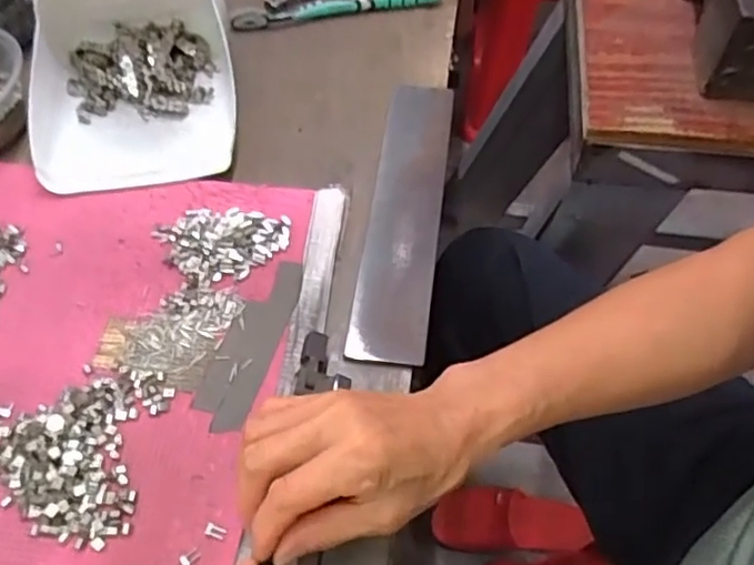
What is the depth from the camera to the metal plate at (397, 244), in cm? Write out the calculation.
Opposite edges: (422, 87), (381, 365)
Actual size across the line of sight ~ 20.0 cm
Apparent size = sqrt((422 - 381)**2 + (365 - 87)**2) = 281 px
Focal length ~ 690 px
Distance = focal length * actual size / apparent size = 690 * 20.0 / 281 = 49.1 cm
